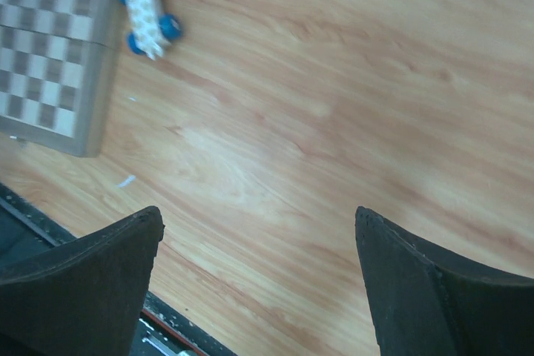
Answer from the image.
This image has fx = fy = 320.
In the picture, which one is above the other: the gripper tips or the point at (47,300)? The gripper tips.
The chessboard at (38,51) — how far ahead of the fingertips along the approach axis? Approx. 12.2 in.
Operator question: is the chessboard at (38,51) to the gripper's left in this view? yep
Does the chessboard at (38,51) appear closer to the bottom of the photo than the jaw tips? Nope.
